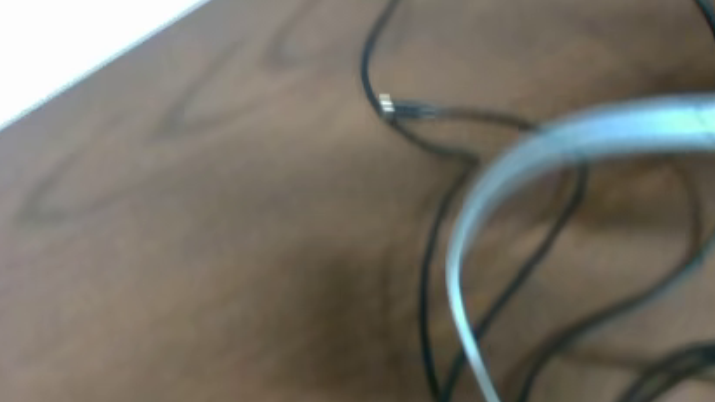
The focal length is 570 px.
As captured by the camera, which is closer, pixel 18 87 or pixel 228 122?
pixel 228 122

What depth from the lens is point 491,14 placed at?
402mm

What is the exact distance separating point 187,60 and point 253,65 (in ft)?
0.188

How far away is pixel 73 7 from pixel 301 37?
0.167 metres

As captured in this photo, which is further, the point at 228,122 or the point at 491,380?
the point at 228,122

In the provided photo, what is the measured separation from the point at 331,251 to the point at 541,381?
0.141 metres

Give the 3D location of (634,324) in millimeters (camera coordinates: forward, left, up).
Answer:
(273, -142, -63)

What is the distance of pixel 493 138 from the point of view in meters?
0.350

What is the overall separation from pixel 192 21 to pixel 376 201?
9.42 inches

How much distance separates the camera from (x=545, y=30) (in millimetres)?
382

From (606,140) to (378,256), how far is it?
0.502ft

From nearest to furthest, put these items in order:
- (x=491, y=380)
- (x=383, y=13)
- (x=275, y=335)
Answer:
(x=491, y=380)
(x=275, y=335)
(x=383, y=13)

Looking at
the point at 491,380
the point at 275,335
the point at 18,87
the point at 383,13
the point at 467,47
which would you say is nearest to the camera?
the point at 491,380

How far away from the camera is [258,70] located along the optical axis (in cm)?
43.1

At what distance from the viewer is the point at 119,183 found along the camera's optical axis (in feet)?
1.344

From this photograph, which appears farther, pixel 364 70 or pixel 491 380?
pixel 364 70

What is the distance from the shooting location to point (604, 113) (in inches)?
13.27

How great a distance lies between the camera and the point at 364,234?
34.0 centimetres

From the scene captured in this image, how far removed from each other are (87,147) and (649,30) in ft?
1.315

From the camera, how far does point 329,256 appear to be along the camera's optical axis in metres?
0.338

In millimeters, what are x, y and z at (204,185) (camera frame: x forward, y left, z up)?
(390, 101, 10)

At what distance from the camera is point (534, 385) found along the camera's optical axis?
0.891ft

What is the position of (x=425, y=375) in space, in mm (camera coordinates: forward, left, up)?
(289, -36, -91)
